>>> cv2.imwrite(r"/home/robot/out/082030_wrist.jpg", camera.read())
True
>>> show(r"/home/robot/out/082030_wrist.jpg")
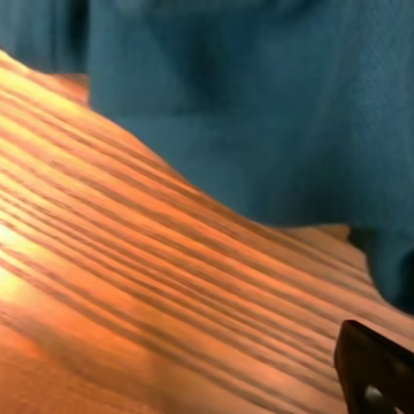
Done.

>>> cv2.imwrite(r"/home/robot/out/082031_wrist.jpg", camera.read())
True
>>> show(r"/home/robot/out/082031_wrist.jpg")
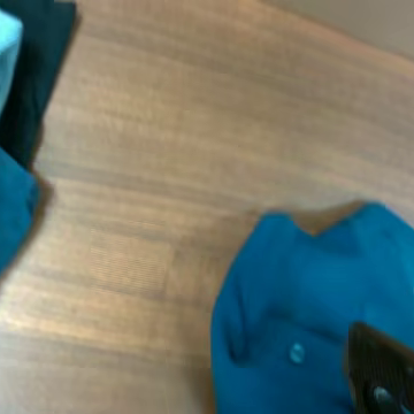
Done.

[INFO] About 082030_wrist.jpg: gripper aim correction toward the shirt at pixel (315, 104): Right 2.5 inches, up 1.7 inches.
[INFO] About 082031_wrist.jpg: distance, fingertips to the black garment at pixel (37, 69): 11.9 inches.
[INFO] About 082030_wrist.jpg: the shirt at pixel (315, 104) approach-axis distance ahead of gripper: 3.3 inches.
